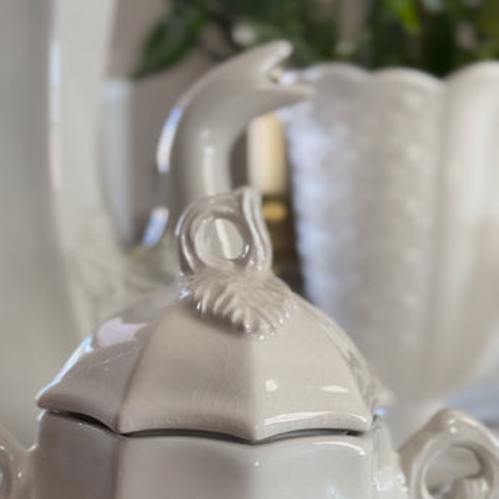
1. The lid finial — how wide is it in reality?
0.029 m.
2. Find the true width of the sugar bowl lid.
0.082 m.
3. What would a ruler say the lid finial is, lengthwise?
0.046 m.
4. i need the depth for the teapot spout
0.593 m.
